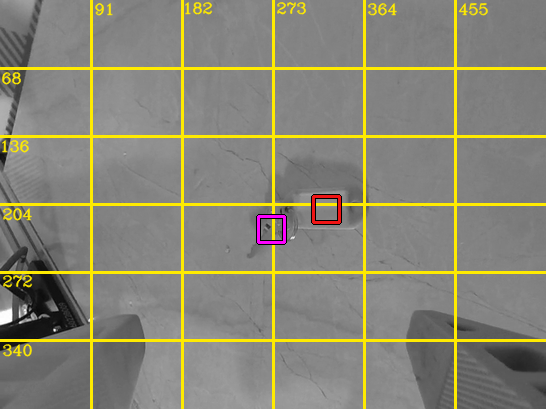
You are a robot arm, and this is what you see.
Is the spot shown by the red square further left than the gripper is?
No.
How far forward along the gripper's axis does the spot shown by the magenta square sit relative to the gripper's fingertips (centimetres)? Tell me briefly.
10.6 cm.
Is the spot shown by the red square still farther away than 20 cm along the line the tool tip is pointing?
No.
